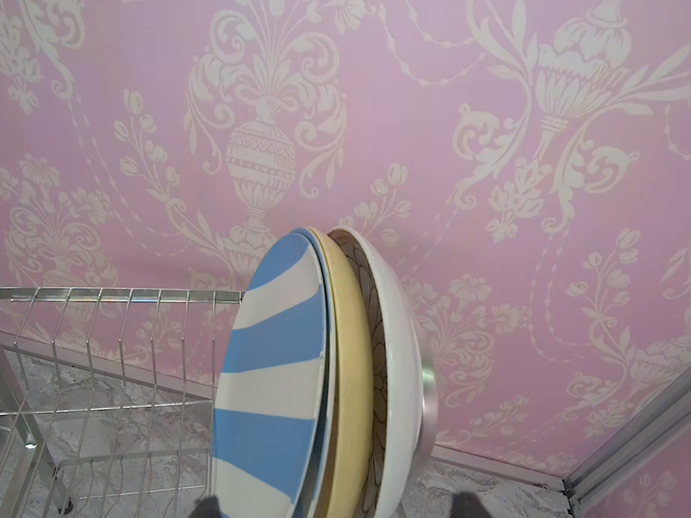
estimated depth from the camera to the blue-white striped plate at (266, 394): 10 inches.
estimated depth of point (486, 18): 15 inches.
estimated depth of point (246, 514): 9 inches.
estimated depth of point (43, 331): 27 inches.
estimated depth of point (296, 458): 8 inches.
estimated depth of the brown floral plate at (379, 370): 8 inches.
